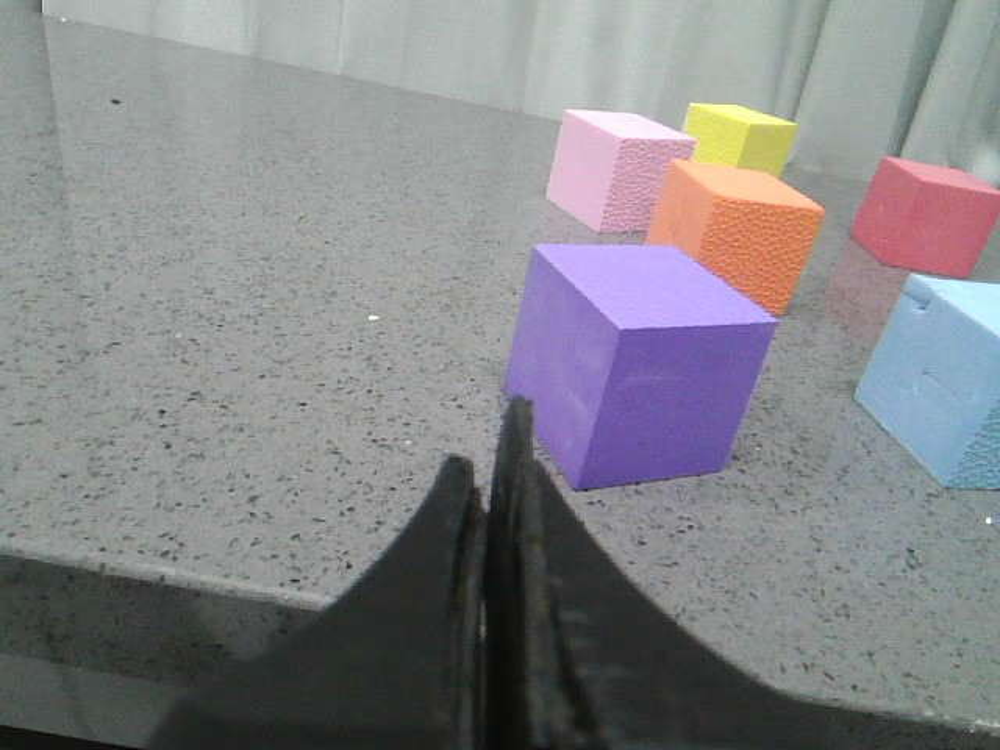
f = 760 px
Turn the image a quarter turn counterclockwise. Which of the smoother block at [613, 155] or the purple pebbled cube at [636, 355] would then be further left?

the smoother block

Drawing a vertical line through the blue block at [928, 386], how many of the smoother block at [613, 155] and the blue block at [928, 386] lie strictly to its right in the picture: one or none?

none

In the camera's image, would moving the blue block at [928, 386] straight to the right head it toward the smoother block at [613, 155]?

no

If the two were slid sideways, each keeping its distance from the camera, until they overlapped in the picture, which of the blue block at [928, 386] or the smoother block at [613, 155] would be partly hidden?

the smoother block

